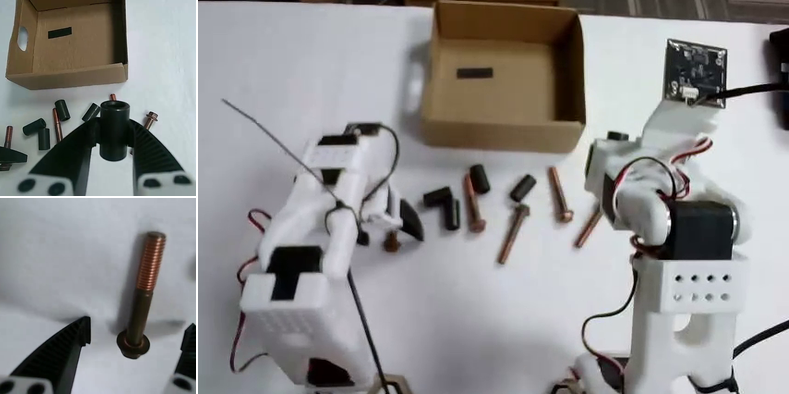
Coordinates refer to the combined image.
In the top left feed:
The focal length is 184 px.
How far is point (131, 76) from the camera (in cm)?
32.2
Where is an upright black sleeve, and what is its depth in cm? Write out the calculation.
Position in the image: (115, 110)
Endpoints: (100, 130), (128, 131)
Apparent size = √((128 - 100)² + (131 - 130)²) = 28 px
Actual size ≈ 2.0 cm
Distance from the camera = focal length · actual size / apparent size = 184 · 2.0 / 28 = 13.1 cm
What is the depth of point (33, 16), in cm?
36.8
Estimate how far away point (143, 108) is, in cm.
30.4
